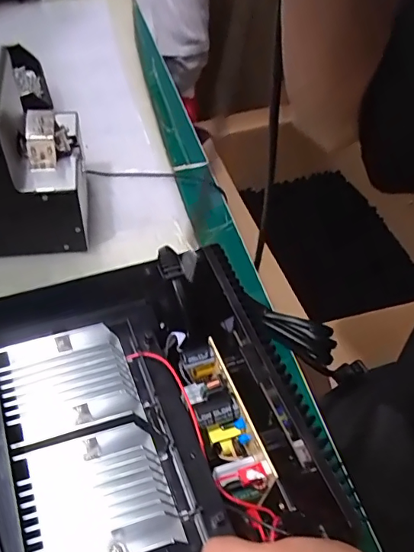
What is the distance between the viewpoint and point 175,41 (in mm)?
1246

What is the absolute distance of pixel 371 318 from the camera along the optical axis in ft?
2.819

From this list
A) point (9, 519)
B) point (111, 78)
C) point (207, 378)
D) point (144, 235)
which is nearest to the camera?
point (9, 519)

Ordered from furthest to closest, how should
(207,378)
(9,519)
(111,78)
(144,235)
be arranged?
(111,78) > (144,235) > (207,378) > (9,519)

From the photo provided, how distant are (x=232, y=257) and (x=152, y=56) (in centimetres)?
41.4

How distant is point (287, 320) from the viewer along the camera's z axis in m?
0.413

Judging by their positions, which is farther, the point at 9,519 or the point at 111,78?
the point at 111,78

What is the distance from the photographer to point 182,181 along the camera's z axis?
0.583 m

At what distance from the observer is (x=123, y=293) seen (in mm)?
313

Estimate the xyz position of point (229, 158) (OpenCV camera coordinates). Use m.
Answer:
(0.043, -0.265, 1.307)

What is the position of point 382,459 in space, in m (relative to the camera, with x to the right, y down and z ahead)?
(0.143, 0.157, 0.380)

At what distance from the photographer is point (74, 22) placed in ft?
2.656

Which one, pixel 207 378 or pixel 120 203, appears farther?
pixel 120 203

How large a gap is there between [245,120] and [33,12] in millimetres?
614

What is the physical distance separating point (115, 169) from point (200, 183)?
3.99 inches

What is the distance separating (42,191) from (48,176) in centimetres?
1.9

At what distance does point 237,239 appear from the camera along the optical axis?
535 mm

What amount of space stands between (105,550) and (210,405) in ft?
0.337

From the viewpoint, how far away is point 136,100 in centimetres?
69.3

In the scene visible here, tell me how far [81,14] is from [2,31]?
0.423 feet

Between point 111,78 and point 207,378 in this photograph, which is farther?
point 111,78

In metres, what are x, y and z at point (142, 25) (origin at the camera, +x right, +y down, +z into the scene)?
(-0.114, -0.371, 0.849)

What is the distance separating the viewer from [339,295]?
113.9 centimetres
